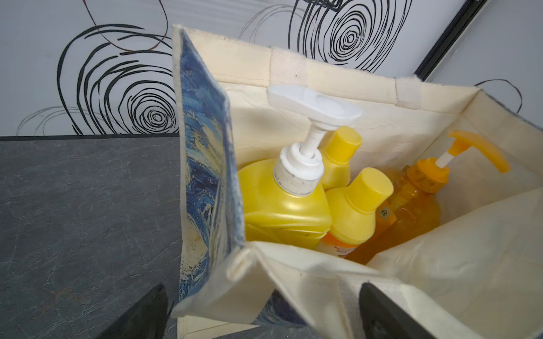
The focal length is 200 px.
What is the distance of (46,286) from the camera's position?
9.48 inches

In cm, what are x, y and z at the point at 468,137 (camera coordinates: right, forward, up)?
(19.0, 20.8, 2.9)

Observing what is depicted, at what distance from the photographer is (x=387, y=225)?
249 millimetres

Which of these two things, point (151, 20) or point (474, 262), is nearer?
point (474, 262)

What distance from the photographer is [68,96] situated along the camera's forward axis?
386 mm

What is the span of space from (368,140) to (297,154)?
0.489ft

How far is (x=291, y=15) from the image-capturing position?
44.3 centimetres

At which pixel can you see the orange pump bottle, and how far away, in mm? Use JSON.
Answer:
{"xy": [415, 209], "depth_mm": 247}

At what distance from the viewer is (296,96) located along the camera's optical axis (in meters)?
0.12

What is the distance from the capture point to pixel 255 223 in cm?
15.4

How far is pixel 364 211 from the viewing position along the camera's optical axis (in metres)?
0.17

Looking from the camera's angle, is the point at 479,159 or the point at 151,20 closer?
the point at 479,159

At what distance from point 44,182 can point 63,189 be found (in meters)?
0.04

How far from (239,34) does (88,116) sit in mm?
361

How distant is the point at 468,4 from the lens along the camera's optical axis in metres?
0.56

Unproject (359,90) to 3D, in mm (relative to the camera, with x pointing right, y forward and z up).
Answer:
(93, 226, 79)

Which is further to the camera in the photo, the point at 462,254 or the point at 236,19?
the point at 236,19

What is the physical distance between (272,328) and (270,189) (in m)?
0.23
